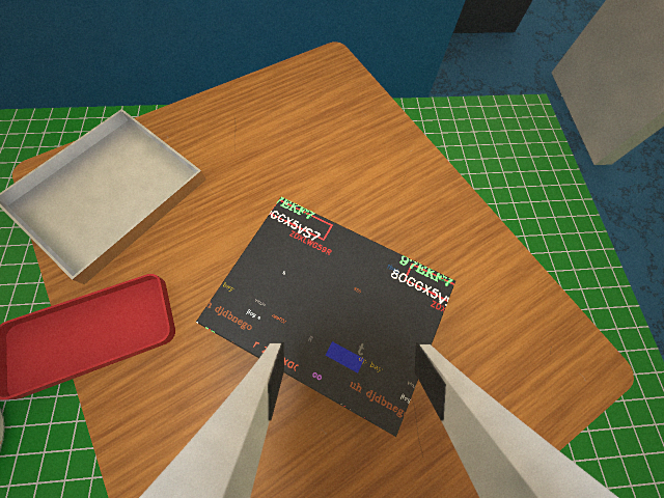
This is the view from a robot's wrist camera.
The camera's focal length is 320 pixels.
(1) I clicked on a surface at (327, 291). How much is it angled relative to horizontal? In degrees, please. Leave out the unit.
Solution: 0
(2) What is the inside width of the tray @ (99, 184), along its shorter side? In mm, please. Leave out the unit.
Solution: 103
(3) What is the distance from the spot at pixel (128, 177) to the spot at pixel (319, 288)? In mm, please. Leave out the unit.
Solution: 208
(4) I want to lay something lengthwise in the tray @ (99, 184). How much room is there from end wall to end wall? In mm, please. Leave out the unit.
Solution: 122
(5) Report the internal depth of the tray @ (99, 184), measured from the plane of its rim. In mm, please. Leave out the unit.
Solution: 11
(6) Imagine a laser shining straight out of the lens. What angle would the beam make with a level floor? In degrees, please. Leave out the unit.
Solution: 68
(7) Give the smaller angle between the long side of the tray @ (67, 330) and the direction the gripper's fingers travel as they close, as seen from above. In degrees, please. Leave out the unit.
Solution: 22
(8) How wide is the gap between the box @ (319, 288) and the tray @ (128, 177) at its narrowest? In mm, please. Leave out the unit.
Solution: 86
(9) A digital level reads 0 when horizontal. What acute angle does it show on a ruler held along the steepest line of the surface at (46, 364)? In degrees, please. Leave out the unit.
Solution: 0
